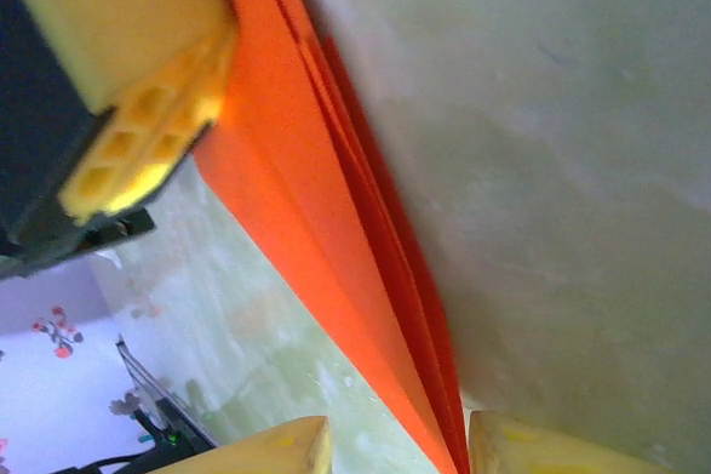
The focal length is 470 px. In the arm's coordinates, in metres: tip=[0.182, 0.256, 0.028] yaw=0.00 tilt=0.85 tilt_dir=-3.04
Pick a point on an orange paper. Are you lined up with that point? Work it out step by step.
Orange paper: at (288, 159)
Going straight down, the gripper lands at: (433, 411)
Gap right in the picture ≈ -0.048 m
Gap up in the picture ≈ 0.043 m
Picture right, in the arm's axes = (cos(yaw), sin(yaw)) = (cos(0.00), sin(0.00)) = (1.000, 0.000)
Picture up, in the arm's axes = (-sin(yaw), cos(yaw)) = (0.000, 1.000)
Move = gap right * picture right + gap up * picture up = -0.048 * (1.000, 0.000) + 0.043 * (0.000, 1.000) = (-0.048, 0.043) m
Target = tip + move = (0.182, 0.256) + (-0.048, 0.043) = (0.134, 0.299) m
Distance to move = sqrt((-0.048)^2 + 0.043^2) = 0.064 m
Lined up (within 0.02 m)? 0.064 >= 0.02, so no
